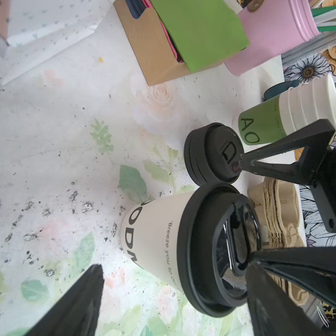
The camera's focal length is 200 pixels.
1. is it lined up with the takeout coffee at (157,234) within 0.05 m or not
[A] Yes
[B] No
A
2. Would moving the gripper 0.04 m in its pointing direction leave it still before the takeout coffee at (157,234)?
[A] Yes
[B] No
A
